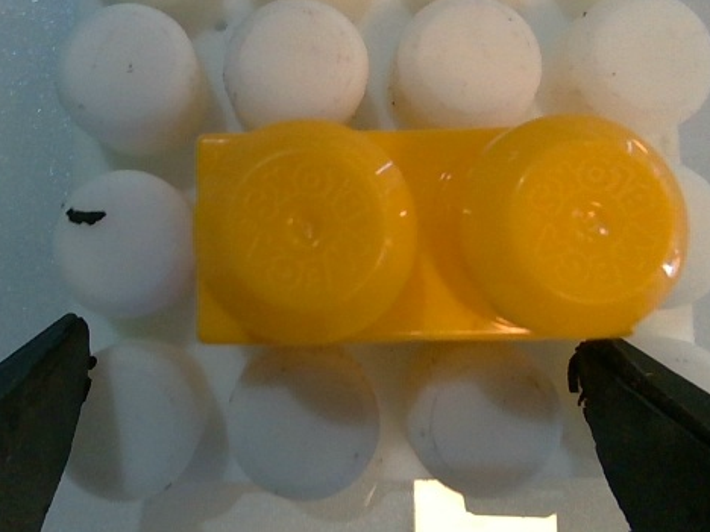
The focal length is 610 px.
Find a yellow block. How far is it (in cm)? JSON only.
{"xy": [542, 228], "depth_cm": 7.0}
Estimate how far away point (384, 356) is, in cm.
11.2
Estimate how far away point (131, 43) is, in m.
0.108
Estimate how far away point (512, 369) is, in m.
0.102
